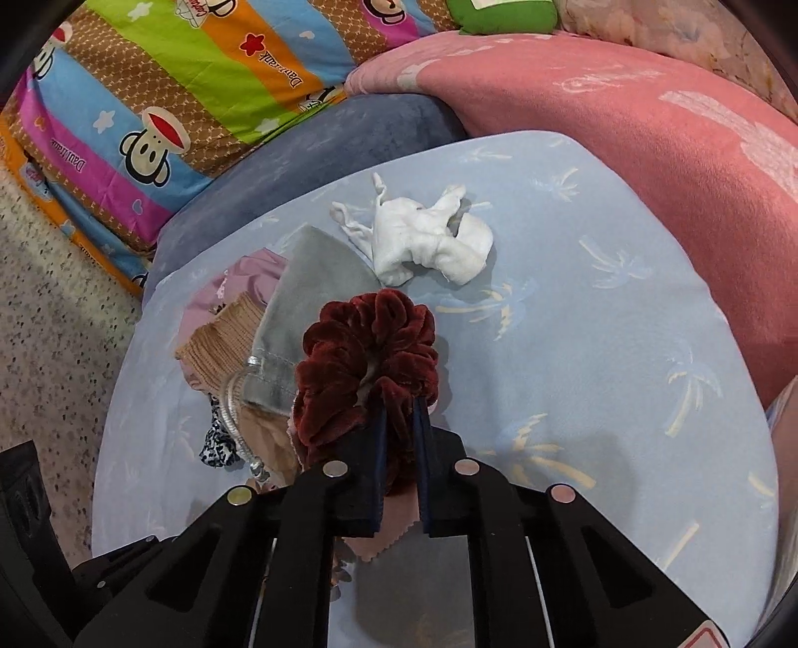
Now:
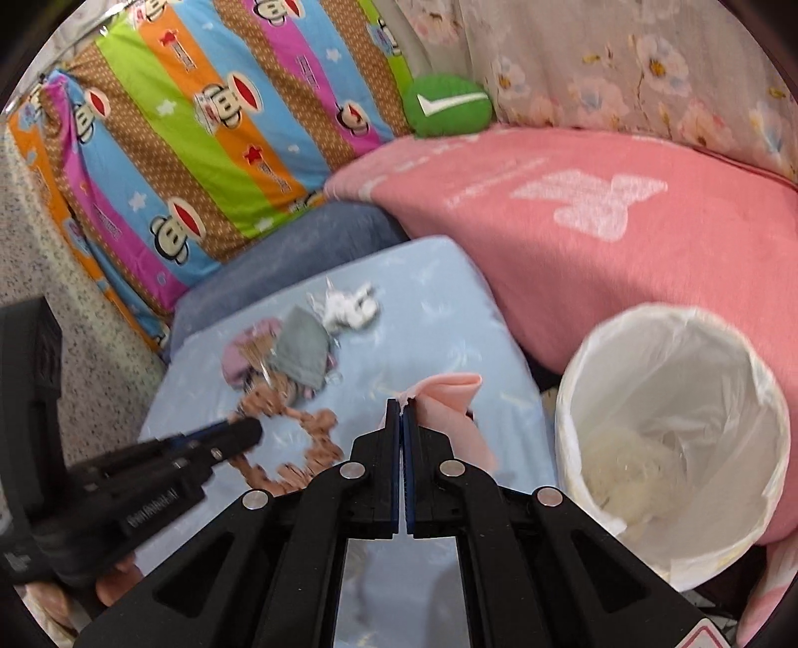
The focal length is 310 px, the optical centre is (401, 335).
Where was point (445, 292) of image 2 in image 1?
[617, 226]
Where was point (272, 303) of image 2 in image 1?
[270, 223]
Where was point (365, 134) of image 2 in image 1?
[399, 24]
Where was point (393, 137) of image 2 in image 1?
[435, 31]
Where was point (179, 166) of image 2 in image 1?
[154, 69]
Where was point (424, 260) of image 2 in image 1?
[548, 161]
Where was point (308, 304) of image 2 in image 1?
[334, 221]
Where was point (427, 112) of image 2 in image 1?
[477, 6]
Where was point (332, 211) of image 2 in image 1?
[359, 104]
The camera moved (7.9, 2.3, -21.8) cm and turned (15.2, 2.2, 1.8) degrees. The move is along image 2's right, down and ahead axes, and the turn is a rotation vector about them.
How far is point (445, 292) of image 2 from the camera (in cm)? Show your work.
In image 1: (617, 226)
Lens distortion: too large to triangulate
Depth ≈ 40.0 cm
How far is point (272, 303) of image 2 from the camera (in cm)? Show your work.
In image 1: (270, 223)
Lens distortion: too large to triangulate
Depth ≈ 55.7 cm
